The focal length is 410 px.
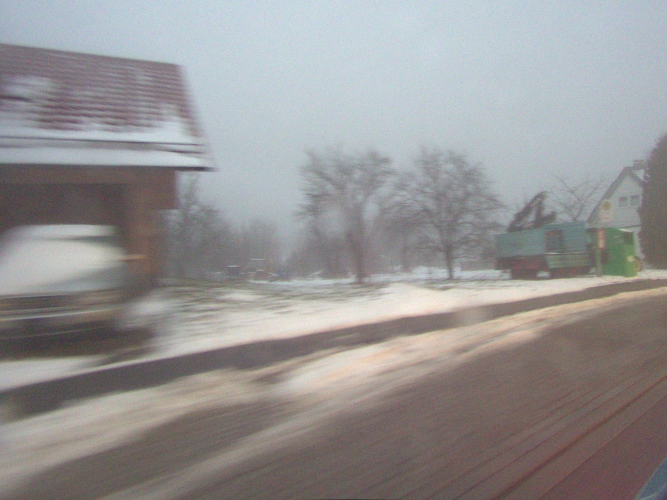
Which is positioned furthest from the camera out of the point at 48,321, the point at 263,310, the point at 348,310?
the point at 348,310

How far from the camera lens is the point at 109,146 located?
8.67m

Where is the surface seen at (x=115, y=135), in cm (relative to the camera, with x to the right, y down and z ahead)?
(-454, -231, 887)

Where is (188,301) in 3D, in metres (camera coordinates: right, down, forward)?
(-2.66, 0.91, 7.78)

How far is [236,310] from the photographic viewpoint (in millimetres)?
7384

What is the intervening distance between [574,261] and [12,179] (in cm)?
1869

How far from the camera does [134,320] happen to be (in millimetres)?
6710

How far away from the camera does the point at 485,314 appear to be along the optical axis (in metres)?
8.06

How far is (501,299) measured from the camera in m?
10.0

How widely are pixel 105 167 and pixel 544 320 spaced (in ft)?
30.3

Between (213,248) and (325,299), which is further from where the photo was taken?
(213,248)

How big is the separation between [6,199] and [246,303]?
212 inches

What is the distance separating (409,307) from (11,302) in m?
6.31

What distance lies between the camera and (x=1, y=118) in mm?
8789

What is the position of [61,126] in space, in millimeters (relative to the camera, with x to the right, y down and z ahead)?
(-5721, -2501, 8991)

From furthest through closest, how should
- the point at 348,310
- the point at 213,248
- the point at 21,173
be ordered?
the point at 213,248, the point at 21,173, the point at 348,310

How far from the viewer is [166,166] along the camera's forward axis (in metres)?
8.72

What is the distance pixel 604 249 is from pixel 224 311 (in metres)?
15.4

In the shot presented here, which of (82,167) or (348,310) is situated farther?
(82,167)

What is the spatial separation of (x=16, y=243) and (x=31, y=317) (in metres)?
1.99

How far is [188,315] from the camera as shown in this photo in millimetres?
6839

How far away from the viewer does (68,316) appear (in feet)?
16.4

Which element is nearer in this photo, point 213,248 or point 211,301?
point 211,301
